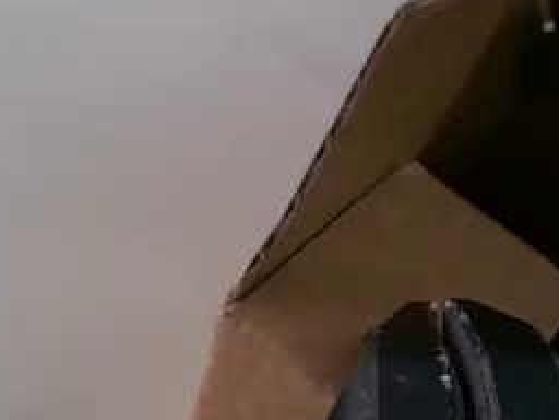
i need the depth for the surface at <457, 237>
I'd say 12.4 cm.
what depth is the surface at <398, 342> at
Roughly 8.0 cm from the viewpoint.
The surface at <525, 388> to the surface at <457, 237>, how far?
It's about 5.7 cm.
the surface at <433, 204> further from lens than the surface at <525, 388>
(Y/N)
Y
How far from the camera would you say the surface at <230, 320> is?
It's about 10.2 cm away.
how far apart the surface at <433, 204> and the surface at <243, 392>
Around 4.1 cm, point to point.
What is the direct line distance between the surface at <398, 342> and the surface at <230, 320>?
~2.7 cm
